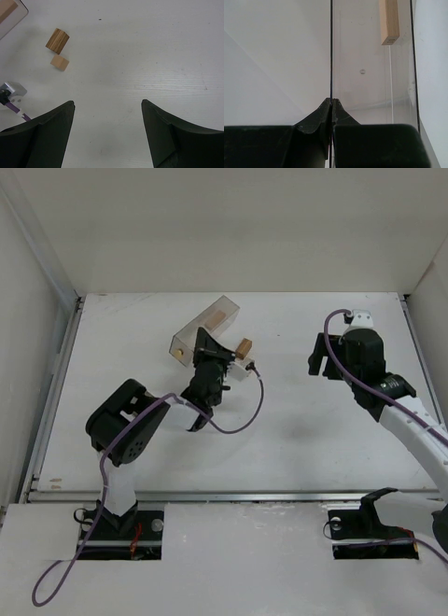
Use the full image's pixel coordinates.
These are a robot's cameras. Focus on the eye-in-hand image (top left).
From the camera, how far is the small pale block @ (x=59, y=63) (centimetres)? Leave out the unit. 35.3
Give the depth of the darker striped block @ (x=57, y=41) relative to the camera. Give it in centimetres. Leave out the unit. 36.4
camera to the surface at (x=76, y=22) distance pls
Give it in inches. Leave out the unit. 15.6
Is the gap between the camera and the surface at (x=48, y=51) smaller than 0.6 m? yes
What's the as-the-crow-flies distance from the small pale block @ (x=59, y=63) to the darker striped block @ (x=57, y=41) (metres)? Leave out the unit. 0.062
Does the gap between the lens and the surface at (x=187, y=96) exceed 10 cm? yes
